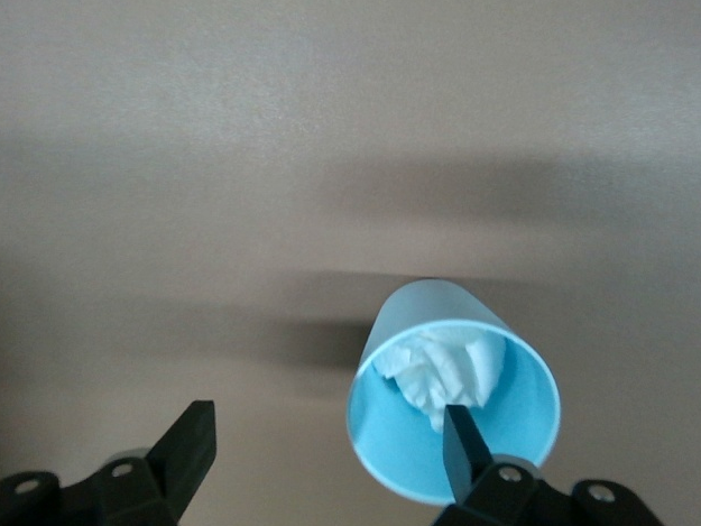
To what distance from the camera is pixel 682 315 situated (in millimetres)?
223

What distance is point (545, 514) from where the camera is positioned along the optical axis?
9.9cm

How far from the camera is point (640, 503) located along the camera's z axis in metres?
0.095

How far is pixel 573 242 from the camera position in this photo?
21.7cm

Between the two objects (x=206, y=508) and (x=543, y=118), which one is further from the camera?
(x=206, y=508)

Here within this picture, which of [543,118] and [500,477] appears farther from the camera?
[543,118]

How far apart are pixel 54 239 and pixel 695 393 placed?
36.0 cm

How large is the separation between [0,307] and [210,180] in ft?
0.485

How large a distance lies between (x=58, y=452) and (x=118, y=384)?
69mm

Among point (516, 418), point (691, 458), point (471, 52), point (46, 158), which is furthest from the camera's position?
point (691, 458)

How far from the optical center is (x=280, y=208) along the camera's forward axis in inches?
8.75

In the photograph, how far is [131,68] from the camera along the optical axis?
0.209 metres

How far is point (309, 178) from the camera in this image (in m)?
0.218

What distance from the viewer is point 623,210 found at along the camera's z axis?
211 millimetres

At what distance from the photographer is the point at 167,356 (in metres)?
0.249

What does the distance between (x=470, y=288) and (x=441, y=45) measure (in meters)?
0.119

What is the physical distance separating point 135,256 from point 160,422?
10.4 cm

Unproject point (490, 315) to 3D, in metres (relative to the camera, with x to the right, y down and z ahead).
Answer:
(0.056, 0.021, 0.172)

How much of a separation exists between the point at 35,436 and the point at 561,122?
1.150ft

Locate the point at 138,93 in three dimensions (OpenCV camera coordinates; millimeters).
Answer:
(-103, -82, 212)

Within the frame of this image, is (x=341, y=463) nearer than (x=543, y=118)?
No

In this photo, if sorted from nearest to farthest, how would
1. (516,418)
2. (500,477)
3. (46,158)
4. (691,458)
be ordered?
(500,477) → (516,418) → (46,158) → (691,458)

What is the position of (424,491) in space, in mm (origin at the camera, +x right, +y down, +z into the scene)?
(29, 89, 167)
